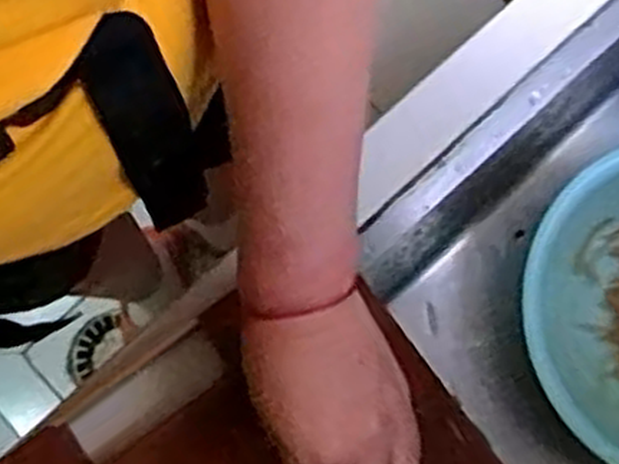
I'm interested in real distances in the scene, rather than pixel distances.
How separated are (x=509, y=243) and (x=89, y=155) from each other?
45.7cm

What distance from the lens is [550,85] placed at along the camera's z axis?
1.795ft

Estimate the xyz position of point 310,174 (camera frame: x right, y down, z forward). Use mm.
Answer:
(1, -24, 384)

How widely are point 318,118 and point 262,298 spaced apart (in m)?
0.09

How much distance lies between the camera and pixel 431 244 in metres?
0.75

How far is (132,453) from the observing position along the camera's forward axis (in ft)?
1.65

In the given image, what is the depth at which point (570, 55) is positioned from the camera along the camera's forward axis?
0.55m

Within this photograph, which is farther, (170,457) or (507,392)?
(507,392)

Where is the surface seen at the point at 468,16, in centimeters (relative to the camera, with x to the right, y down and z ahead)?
(23.9, -32.3, 137.2)

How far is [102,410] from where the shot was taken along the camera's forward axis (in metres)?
0.51

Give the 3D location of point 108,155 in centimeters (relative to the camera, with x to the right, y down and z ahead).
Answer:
(-8.0, -3.1, 37.7)

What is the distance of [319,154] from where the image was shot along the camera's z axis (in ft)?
1.25

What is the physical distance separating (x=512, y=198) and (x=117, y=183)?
16.54 inches

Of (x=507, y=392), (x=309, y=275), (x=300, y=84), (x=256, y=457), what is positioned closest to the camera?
(x=300, y=84)

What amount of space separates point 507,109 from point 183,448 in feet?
0.88

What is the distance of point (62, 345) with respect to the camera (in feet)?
4.19

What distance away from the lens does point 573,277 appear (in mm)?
727

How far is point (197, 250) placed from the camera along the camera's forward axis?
129.3cm

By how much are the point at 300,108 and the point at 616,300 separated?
44.3cm

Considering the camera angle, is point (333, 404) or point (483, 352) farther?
point (483, 352)

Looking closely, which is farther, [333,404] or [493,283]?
[493,283]

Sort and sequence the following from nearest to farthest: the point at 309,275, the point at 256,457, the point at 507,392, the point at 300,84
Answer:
the point at 300,84, the point at 309,275, the point at 256,457, the point at 507,392

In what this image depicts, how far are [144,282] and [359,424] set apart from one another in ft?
2.55
